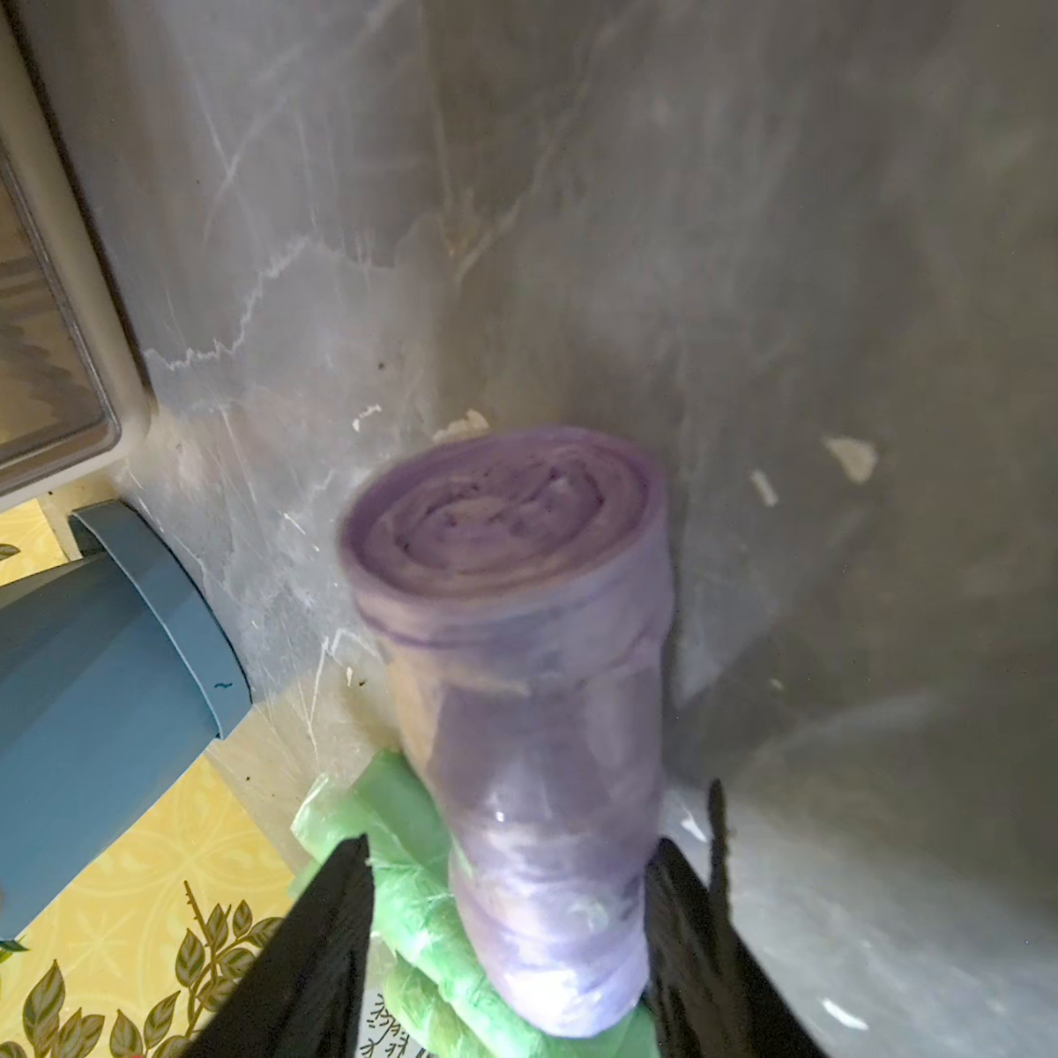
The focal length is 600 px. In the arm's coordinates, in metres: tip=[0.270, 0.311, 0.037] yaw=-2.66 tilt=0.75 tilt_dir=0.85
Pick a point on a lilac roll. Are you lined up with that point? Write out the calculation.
Lilac roll: at (526, 696)
Where the gripper would land if lowered vertically: (496, 871)
Error right in the image ~ 0.004 m
Error up in the image ~ 0.047 m
Image right, in the arm's axes = (cos(yaw), sin(yaw)) = (cos(-2.66), sin(-2.66)) = (-0.886, -0.463)
Image up, in the arm's axes = (-sin(yaw), cos(yaw)) = (0.463, -0.886)
Move = error right * image right + error up * image up = 0.004 * (-0.886, -0.463) + 0.047 * (0.463, -0.886) = (0.018, -0.043) m
New position = tip + move = (0.270, 0.311) + (0.018, -0.043) = (0.288, 0.268) m
Distance to move = sqrt(0.018**2 + (-0.043)**2) = 0.047 m
Lined up (within 0.02 m)? 0.047 >= 0.02, so no
